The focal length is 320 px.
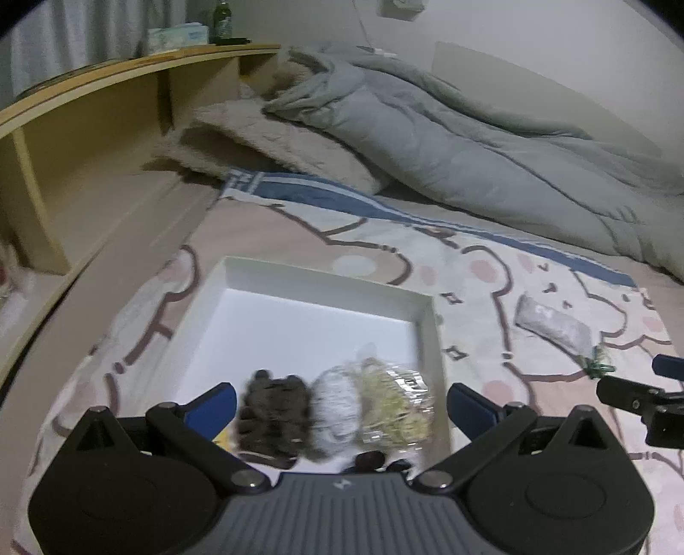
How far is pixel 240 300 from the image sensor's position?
0.40m

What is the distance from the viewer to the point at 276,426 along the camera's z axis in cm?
25.1

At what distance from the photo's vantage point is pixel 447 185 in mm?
640

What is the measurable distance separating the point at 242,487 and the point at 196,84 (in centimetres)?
106.5

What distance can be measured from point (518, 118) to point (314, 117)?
69.5 centimetres

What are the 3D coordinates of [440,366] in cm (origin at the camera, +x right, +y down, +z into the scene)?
(10.5, 5.8, 32.5)

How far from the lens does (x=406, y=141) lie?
0.59 metres

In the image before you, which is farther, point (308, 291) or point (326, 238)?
point (326, 238)

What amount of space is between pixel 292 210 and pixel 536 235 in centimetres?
57.7

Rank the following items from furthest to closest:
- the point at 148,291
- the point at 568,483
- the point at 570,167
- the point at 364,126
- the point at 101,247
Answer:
the point at 570,167
the point at 364,126
the point at 101,247
the point at 148,291
the point at 568,483

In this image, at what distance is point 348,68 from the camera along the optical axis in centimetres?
53.9

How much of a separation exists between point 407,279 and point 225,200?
13.67 inches

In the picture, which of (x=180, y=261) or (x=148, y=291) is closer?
(x=148, y=291)

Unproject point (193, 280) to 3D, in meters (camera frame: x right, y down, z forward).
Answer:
(-0.196, -0.041, 0.387)

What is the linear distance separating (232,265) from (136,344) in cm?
15.7

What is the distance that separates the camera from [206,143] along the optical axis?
57.5 cm

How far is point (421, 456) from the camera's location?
28.8 centimetres

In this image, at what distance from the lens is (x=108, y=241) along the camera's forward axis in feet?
1.44

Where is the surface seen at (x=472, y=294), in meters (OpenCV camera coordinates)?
(0.203, -0.026, 0.467)

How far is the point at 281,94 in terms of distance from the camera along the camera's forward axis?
0.50 m

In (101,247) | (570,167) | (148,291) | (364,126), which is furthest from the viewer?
(570,167)

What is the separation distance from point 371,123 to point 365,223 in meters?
0.23

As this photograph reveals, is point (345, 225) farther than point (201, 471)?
Yes
